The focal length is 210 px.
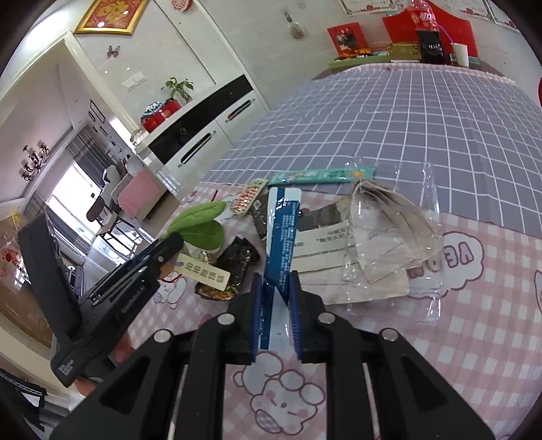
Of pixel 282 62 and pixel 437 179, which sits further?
pixel 282 62

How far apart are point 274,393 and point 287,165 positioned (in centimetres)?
29.9

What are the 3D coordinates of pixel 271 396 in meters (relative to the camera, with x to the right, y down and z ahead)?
(0.000, 0.136, 0.126)

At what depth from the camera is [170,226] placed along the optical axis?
192 millimetres

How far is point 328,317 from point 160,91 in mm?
1568

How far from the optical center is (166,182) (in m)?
1.314

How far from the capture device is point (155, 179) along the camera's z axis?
238.3cm

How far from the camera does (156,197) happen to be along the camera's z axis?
8.049 ft

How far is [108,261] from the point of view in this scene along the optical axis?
2.480 meters

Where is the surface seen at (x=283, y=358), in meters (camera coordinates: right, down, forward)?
(0.009, 0.108, 0.146)

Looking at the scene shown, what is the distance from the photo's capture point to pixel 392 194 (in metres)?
0.152

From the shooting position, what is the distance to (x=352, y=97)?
1.282ft

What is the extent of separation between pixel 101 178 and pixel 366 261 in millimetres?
5865

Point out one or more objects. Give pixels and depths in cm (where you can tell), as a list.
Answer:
- printed paper sack (325, 267): 16.8 cm
- dark snack wrapper (237, 261): 21.6 cm
- teal strip packet (322, 175): 25.2 cm
- clear plastic bag (393, 237)
- small red-patterned packet (249, 200): 28.9 cm
- blue-and-white sachet (283, 227): 12.7 cm

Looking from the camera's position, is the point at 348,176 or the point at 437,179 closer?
the point at 437,179

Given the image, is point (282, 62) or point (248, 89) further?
point (248, 89)

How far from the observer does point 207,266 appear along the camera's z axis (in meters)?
0.185

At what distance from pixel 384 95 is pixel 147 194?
8.990ft
